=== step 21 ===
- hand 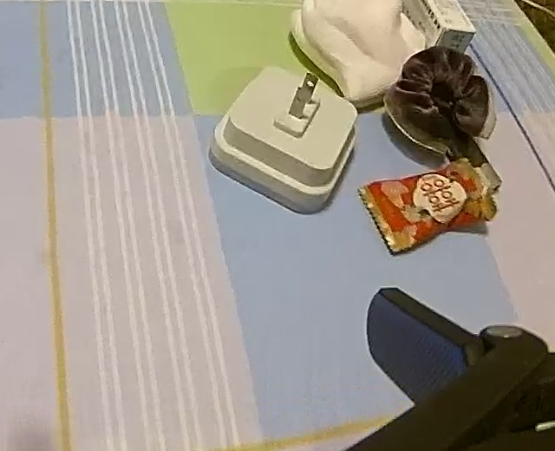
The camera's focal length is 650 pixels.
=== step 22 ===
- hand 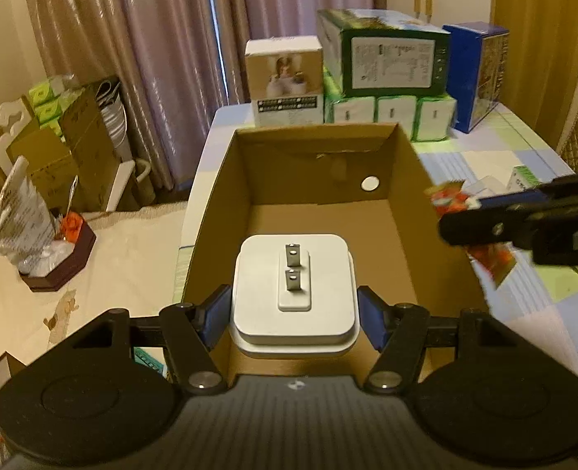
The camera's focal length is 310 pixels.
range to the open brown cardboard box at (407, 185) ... 0.35 m
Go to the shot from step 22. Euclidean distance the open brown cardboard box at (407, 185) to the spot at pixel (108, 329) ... 0.34 m
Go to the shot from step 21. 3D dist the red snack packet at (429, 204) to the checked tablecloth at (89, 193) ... 0.17 m
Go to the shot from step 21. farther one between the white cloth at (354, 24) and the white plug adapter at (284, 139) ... The white cloth
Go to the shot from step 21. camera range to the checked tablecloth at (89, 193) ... 0.29 m
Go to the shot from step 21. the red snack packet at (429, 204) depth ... 0.33 m
